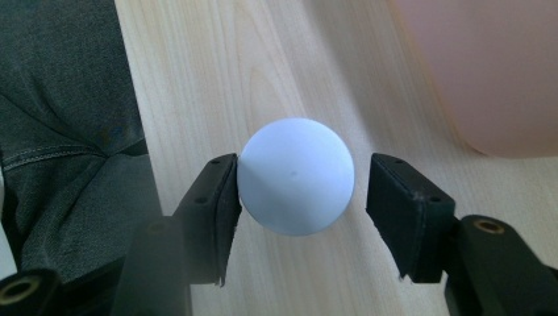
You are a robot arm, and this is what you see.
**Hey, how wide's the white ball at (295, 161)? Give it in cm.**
About 3.6cm across.

